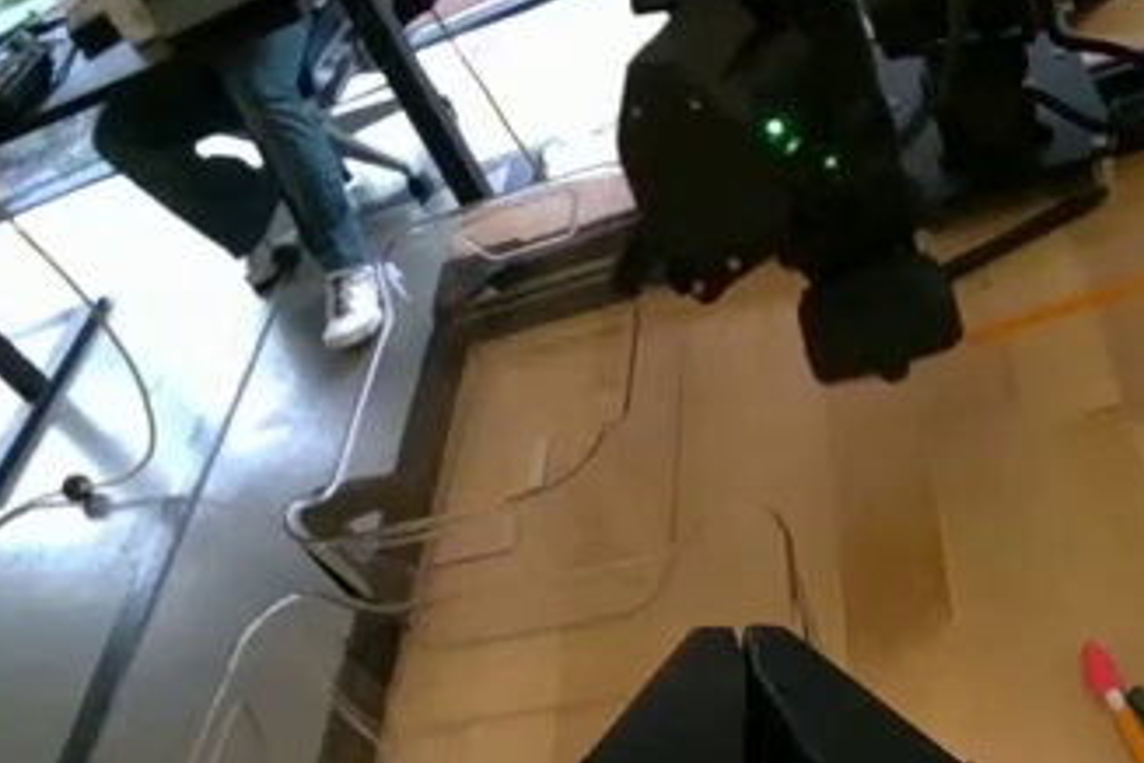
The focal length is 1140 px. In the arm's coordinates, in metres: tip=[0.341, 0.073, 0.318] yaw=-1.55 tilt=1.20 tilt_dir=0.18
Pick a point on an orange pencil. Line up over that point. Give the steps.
Orange pencil: pixel (1100, 670)
Spot straight below the gripper: below the image
Error right in the image ≈ 0.058 m
Error up in the image ≈ 0.209 m
Image right, in the arm's axes = (cos(yaw), sin(yaw)) = (cos(-1.55), sin(-1.55)) = (0.021, -1.000)
Image up, in the arm's axes = (-sin(yaw), cos(yaw)) = (1.000, 0.021)
Move = error right × image right + error up × image up = 0.058 × (0.021, -1.000) + 0.209 × (1.000, 0.021) = (0.210, -0.054) m
Goal = tip + move = (0.341, 0.073) + (0.210, -0.054) = (0.551, 0.019) m
Length of the move = √(0.210² + (-0.054)²) = 0.217 m
Already lined up (within 0.02 m)? 0.217 ≥ 0.02, so no
